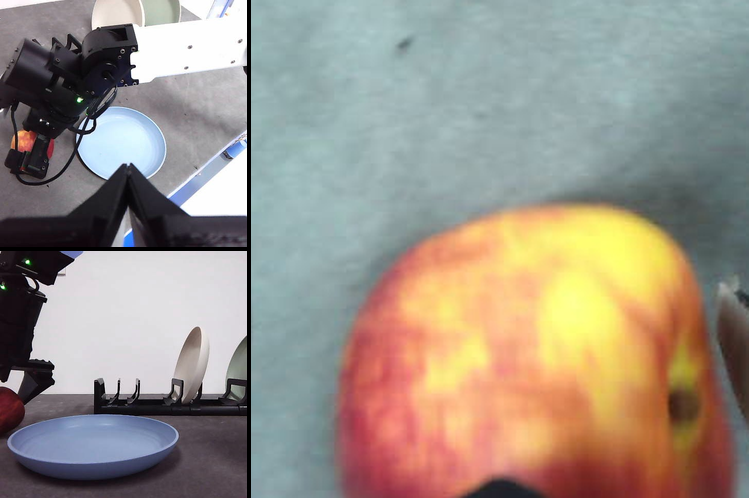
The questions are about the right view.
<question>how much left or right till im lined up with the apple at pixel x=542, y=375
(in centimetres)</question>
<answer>right 0.7 centimeters</answer>
